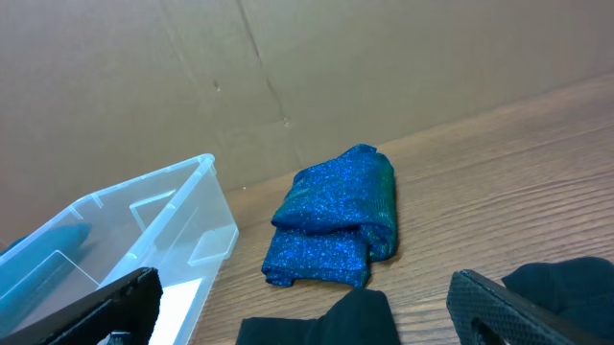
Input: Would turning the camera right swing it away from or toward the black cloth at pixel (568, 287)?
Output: toward
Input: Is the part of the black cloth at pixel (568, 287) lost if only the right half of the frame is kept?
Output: no
